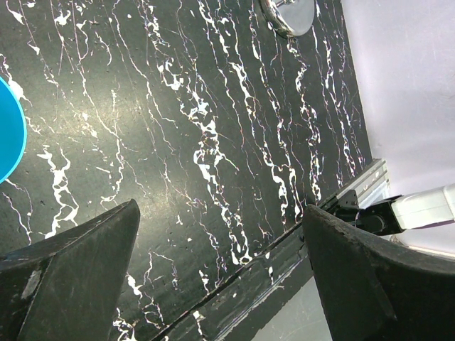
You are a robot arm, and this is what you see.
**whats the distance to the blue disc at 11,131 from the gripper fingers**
0.243 metres.

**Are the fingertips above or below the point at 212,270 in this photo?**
Above.

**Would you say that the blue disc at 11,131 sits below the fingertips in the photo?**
No.

